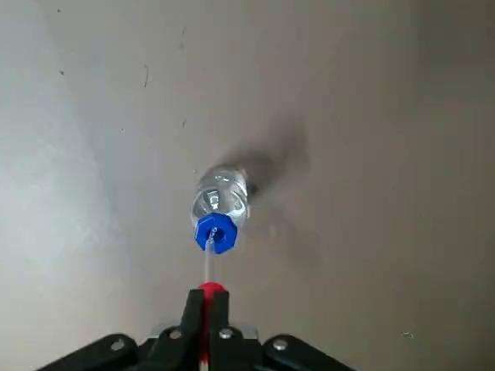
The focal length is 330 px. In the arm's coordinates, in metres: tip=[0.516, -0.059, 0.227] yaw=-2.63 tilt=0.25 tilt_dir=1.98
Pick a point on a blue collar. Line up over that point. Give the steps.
Blue collar: at (218, 234)
Spot straight below the gripper: (225, 177)
Error right in the image ≈ -0.004 m
Error up in the image ≈ -0.028 m
Image right, in the arm's axes = (cos(yaw), sin(yaw)) = (cos(-2.63), sin(-2.63)) = (-0.872, -0.490)
Image up, in the arm's axes = (-sin(yaw), cos(yaw)) = (0.490, -0.872)
Move = error right × image right + error up × image up = -0.004 × (-0.872, -0.490) + (-0.028) × (0.490, -0.872) = (-0.010, 0.026) m
New position = tip + move = (0.516, -0.059) + (-0.010, 0.026) = (0.506, -0.033) m
Distance to move = √((-0.010)² + 0.026²) = 0.028 m
Already lined up (within 0.02 m)? 0.028 ≥ 0.02, so no
